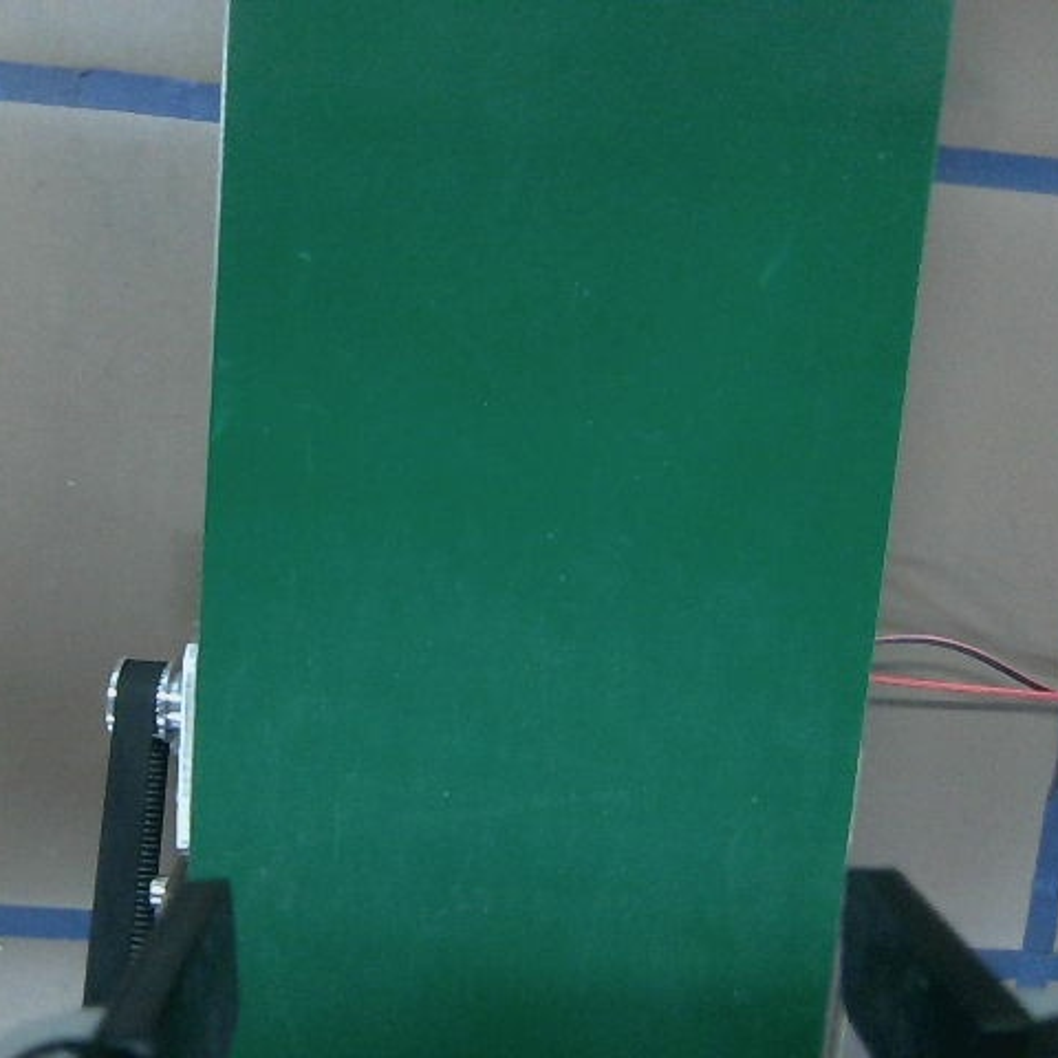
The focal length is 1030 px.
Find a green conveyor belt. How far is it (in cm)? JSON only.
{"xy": [567, 285], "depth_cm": 21.6}
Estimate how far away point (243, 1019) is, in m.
0.235
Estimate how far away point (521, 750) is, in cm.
22.9
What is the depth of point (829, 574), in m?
0.224
